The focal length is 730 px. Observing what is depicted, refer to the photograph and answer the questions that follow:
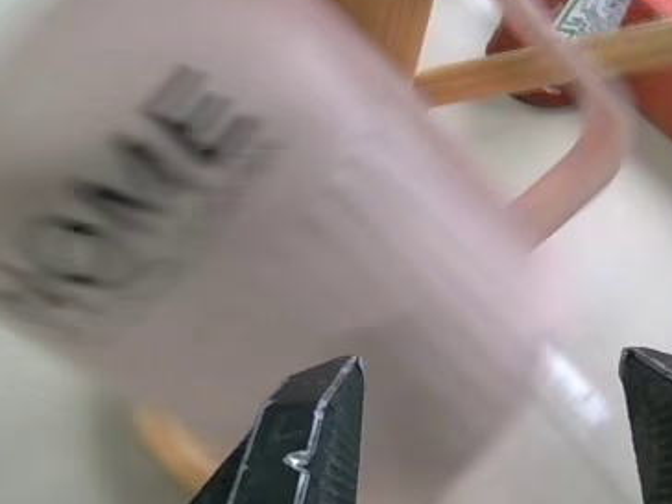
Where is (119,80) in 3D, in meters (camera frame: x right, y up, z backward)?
(-0.034, 0.027, -0.122)

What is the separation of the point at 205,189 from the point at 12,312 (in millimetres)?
43

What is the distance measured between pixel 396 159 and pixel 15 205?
0.225ft

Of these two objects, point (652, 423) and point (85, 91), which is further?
point (85, 91)

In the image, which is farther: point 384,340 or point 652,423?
point 384,340

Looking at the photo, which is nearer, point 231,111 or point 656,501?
point 656,501

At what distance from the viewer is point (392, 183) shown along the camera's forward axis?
14.4 cm

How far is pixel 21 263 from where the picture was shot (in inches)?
5.24

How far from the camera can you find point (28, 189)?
0.420 ft

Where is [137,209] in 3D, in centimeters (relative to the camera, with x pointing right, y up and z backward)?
(-3.4, 0.7, -13.1)

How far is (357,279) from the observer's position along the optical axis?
0.141 metres

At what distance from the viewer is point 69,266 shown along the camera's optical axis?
134 mm

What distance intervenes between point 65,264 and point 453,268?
0.240 ft

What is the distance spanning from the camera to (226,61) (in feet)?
0.415

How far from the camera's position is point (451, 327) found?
0.149 metres

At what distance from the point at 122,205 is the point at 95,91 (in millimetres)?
20

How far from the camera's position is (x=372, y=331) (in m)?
0.143

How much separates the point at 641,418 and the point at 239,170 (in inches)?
3.12

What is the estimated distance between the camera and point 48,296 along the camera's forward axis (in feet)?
0.446

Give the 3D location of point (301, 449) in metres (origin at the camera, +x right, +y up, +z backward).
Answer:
(-0.003, -0.019, -0.071)
